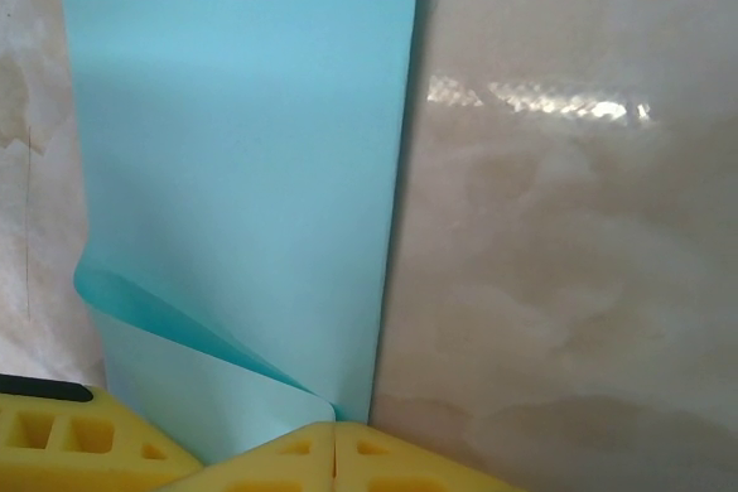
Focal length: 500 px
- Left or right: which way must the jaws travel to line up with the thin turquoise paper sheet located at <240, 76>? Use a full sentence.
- From the hand's current position, the thin turquoise paper sheet located at <240, 76> is to the left.
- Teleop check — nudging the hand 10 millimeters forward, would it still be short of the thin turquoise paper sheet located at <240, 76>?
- yes
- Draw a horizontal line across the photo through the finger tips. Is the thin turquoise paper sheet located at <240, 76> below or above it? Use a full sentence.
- In the photo, the thin turquoise paper sheet located at <240, 76> is above the finger tips.
